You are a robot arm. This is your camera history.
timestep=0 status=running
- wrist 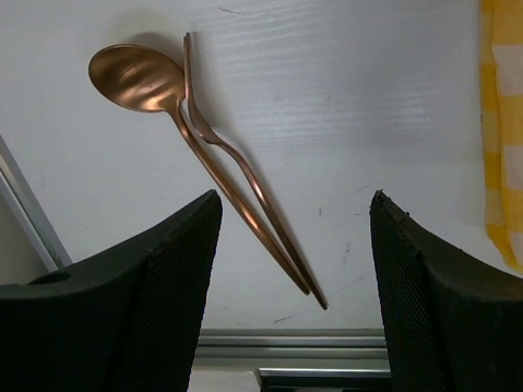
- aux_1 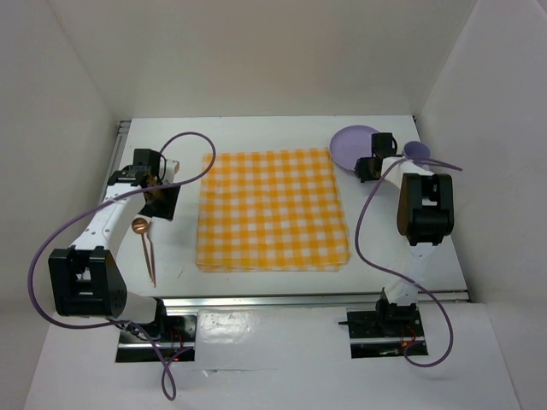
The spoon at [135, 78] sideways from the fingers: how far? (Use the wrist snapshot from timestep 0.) Left by 0.087 meters.
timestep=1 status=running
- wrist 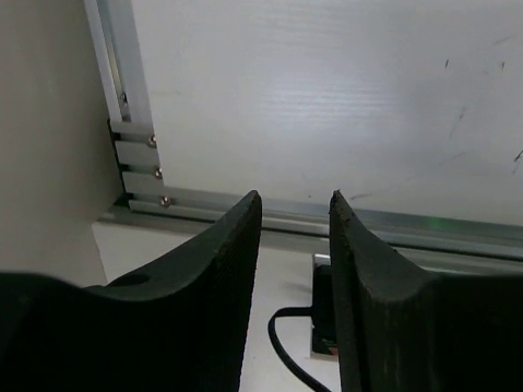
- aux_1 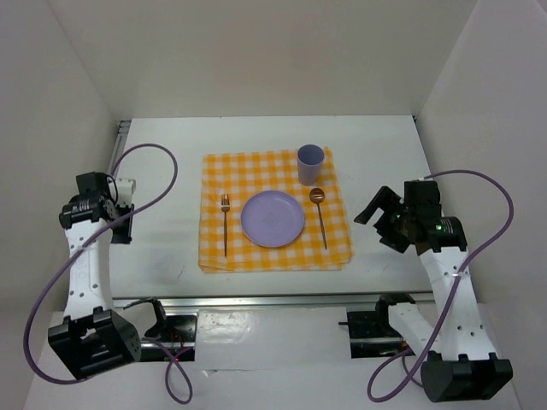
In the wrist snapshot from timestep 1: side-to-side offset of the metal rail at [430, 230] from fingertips Right by 0.095 meters.
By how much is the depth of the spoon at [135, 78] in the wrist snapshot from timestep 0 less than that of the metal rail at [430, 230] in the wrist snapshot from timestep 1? 0.095 meters.
